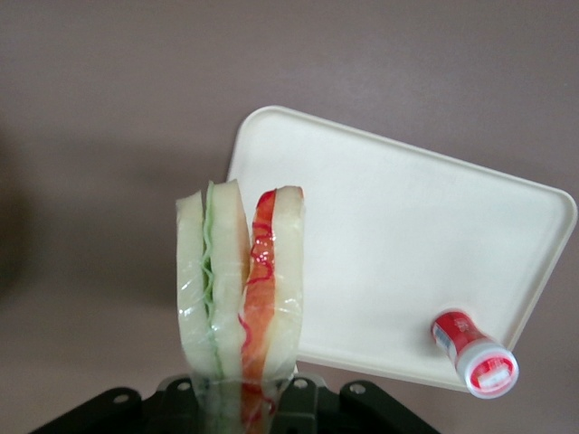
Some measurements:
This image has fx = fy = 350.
Estimate how far from the lens the sandwich at column 240, row 289 is. [cm] 11.4 cm
Estimate how far from the lens the spot at column 304, row 15 is. [cm] 32.7 cm
Estimate how far from the lens the spot at column 46, row 193 is. [cm] 35.6 cm
